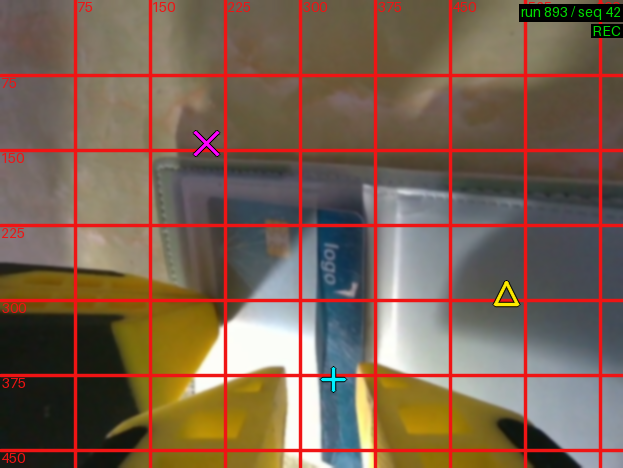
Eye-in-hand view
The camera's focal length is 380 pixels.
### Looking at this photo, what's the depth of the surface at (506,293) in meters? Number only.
0.083

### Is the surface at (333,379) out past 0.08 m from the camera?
yes

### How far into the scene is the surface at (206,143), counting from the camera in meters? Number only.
0.127

